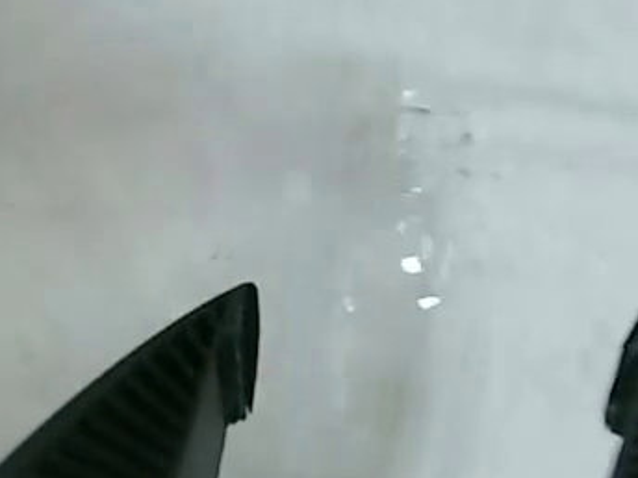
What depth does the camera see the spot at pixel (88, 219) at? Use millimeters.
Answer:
~185 mm.
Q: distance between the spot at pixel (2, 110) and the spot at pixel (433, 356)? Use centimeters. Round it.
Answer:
~11 cm.
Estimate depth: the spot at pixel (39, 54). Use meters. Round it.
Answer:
~0.17 m.
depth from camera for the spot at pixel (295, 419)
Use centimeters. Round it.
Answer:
~21 cm.
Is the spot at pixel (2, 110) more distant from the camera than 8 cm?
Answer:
Yes.
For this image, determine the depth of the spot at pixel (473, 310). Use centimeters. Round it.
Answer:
~18 cm.
